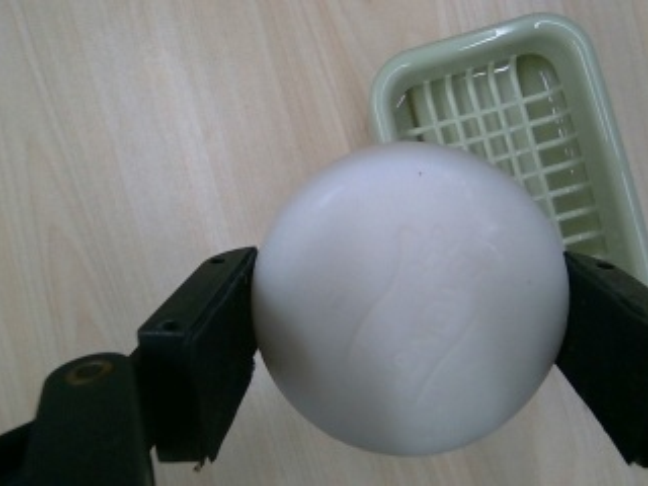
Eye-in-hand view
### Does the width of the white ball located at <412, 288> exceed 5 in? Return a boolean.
False

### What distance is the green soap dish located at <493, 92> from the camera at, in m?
0.174

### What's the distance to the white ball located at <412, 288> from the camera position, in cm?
7.7

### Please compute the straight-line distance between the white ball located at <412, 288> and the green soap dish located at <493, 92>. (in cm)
12.6

